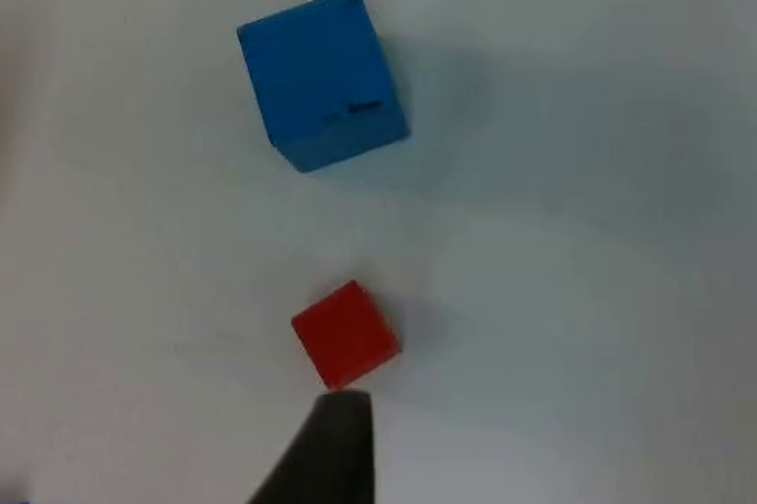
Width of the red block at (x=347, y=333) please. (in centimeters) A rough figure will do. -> 3cm
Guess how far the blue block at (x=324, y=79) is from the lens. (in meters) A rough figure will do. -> 0.35m
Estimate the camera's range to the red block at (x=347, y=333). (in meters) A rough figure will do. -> 0.35m
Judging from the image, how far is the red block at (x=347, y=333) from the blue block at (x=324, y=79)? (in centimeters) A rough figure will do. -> 10cm
